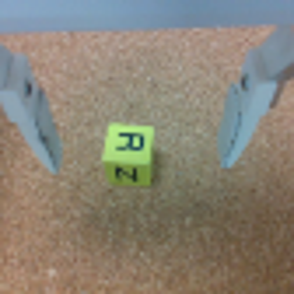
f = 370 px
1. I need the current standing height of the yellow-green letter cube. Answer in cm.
4 cm
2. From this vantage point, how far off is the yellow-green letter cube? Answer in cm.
26 cm
